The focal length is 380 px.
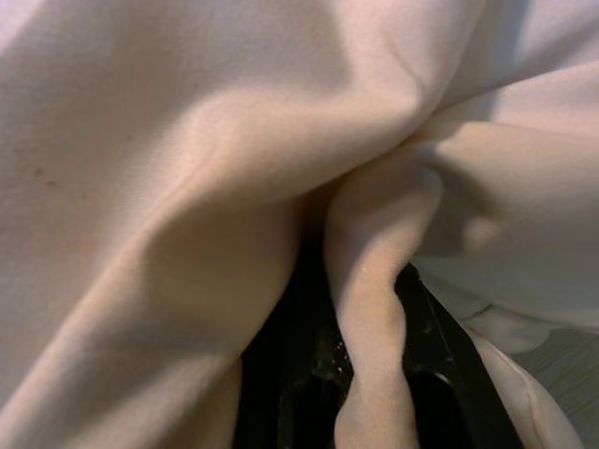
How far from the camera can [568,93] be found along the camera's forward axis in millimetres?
70

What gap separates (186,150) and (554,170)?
6.2cm

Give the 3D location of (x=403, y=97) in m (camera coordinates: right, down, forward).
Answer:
(0.017, -0.020, 0.062)

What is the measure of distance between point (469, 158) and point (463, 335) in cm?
3.0

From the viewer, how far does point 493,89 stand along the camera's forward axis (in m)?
0.08

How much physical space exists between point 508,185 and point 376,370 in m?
0.04

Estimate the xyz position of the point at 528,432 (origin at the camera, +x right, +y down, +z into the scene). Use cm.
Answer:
(4.4, 4.1, 7.2)

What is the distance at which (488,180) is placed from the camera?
65mm

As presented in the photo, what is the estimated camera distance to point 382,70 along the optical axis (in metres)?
0.06

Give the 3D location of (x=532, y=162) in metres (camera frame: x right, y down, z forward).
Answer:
(0.040, -0.010, 0.065)

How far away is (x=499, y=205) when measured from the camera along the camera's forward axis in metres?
0.07

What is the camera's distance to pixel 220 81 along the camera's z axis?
0.197ft

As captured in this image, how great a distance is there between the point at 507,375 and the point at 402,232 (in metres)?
0.04

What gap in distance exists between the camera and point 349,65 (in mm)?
64

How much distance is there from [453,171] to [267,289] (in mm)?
38

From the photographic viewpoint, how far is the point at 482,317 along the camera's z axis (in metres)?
0.10

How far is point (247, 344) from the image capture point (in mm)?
62
